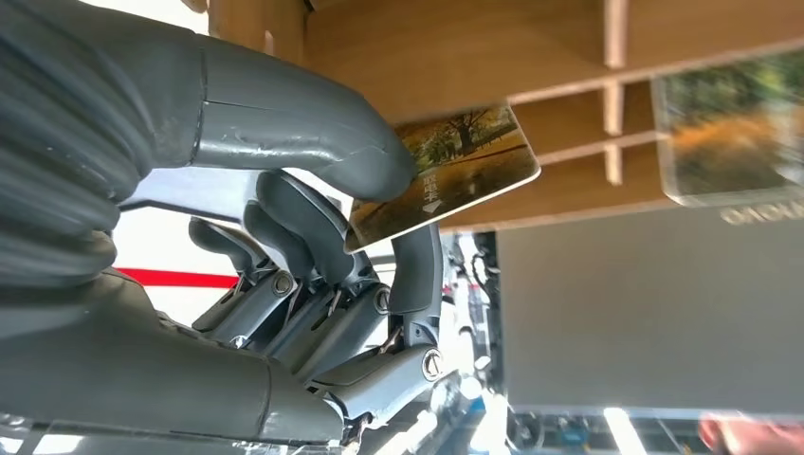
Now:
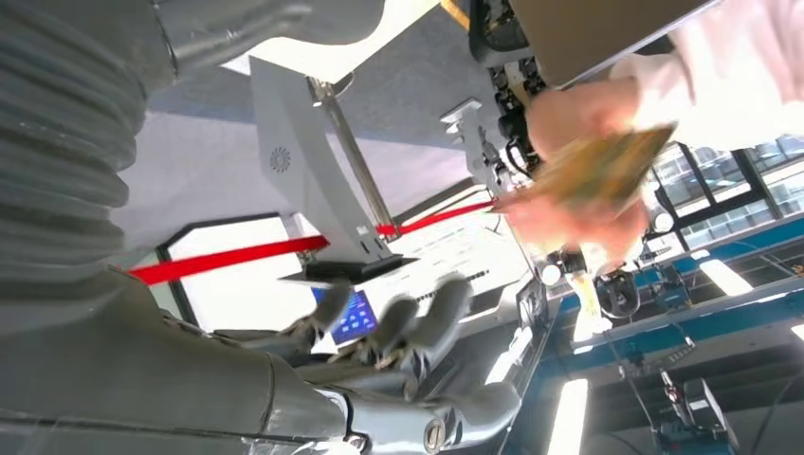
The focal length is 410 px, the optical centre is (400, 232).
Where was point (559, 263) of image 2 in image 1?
[482, 377]
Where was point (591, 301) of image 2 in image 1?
[498, 424]
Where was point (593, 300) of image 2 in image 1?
[501, 424]
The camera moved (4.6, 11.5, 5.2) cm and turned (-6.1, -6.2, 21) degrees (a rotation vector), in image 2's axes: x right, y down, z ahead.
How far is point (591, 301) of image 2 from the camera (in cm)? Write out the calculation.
Same point in image 1: (498, 424)
Lens distortion: small
Without the rotation = (498, 424) rotated by (6.1, 6.2, -21) degrees = (596, 325)
Shift in y = 325 - 301 = 24 px
Pixels from centre = 325 - 232 = 93 px
Depth = (focal length * move down - pixels from centre * move ahead) / shift = (410 * 11.5 - 93 * 5.2) / 24 = (4715 - 483.6) / 24 = 4231.4 / 24 = 176.3 cm
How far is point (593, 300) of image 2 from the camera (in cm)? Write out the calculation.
Same point in image 1: (501, 424)
Lens distortion: small
Without the rotation = (501, 424) rotated by (6.1, 6.2, -21) degrees = (599, 324)
Shift in y = 324 - 300 = 24 px
Pixels from centre = 324 - 232 = 92 px
Depth = (focal length * move down - pixels from centre * move ahead) / shift = (410 * 11.5 - 92 * 5.2) / 24 = (4715 - 478.4) / 24 = 4236.6 / 24 = 176.5 cm
